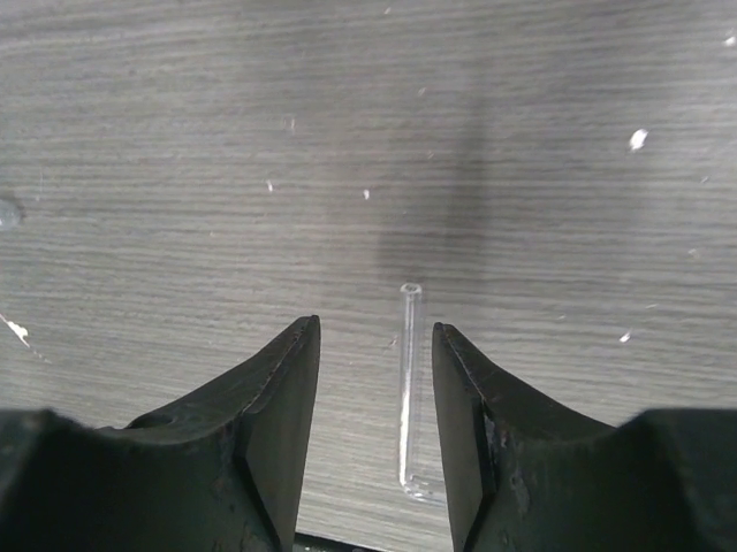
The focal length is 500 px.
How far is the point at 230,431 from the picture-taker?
6.9 centimetres

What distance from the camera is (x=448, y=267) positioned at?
165 millimetres

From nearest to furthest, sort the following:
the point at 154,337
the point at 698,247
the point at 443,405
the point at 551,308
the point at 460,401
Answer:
the point at 460,401, the point at 443,405, the point at 698,247, the point at 551,308, the point at 154,337

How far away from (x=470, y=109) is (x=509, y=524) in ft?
0.376

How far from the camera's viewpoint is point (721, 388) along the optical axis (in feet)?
0.504

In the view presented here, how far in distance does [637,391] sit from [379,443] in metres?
0.100

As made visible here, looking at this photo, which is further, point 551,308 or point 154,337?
point 154,337

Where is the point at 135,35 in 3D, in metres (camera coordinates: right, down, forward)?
(-0.077, -0.080, 0.165)

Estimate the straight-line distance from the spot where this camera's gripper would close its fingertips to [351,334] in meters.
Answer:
0.039

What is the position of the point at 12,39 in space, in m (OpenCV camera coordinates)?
(-0.127, -0.085, 0.180)

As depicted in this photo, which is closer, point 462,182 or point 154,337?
point 462,182

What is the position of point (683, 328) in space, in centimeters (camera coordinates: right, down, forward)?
(9.7, 1.6, 14.9)

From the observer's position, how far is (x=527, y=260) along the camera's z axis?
0.156 metres

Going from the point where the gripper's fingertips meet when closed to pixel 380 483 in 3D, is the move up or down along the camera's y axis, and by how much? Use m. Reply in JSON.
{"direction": "down", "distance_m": 0.073}

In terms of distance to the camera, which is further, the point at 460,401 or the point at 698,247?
the point at 698,247

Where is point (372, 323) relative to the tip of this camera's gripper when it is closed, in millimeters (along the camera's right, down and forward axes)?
(0, 0, 33)

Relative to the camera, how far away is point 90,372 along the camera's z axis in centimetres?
24.3

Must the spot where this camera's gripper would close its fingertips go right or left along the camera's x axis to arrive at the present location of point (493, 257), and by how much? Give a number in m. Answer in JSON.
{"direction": "right", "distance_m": 0.039}

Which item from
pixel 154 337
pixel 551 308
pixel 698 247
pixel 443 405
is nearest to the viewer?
pixel 443 405

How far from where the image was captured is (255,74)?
6.23 inches

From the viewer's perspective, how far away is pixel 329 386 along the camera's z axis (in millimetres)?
201

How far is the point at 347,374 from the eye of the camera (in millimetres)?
196

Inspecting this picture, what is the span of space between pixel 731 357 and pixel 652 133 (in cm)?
7.5

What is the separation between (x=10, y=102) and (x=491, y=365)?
202mm

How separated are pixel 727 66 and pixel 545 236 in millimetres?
62

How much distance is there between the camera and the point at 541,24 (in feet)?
0.424

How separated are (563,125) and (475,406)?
0.092m
